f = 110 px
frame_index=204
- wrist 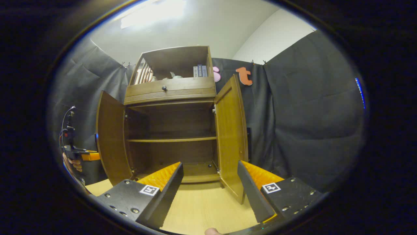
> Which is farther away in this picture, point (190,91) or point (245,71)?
point (245,71)
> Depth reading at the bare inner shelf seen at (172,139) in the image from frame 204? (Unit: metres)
0.536
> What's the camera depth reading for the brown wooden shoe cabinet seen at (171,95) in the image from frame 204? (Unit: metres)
0.539
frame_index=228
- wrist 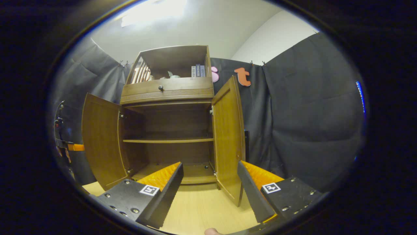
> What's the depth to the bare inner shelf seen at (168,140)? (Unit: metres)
0.539
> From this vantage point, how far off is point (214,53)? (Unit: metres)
2.382
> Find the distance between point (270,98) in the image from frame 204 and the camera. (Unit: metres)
1.048
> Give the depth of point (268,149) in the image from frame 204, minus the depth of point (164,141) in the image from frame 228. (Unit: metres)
0.444
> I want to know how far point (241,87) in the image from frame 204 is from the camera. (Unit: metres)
1.082
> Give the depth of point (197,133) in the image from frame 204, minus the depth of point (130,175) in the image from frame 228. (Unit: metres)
0.427
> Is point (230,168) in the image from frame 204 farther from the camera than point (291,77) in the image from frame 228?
No.
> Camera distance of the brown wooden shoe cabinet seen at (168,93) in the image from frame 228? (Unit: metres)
0.523
